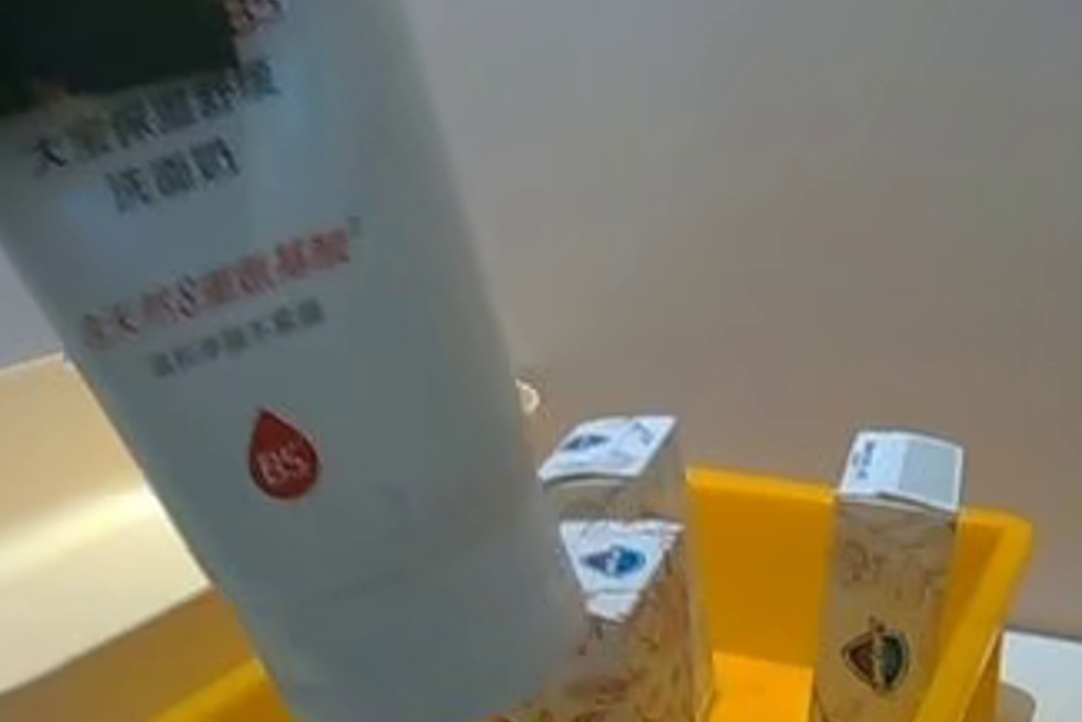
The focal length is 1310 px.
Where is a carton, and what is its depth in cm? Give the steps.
Location: (897, 497)
Edges: (822, 604), (938, 619)
Size in pixels = sqrt((938 - 822)^2 + (619 - 604)^2) = 117 px
Real size: about 3.4 cm
Distance = focal length * real size / size in pixels = 1310 * 3.4 / 117 = 38.1 cm
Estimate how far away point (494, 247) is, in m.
0.563
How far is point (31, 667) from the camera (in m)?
0.494
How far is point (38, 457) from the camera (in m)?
0.598
